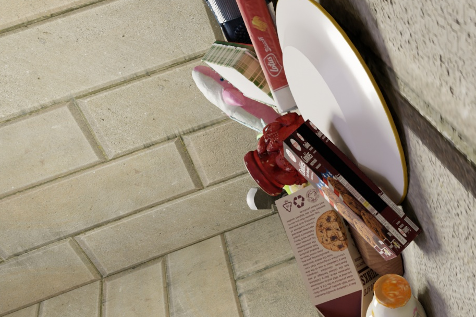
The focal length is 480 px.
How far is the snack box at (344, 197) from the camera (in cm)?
44.5
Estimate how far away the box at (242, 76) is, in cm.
78.7
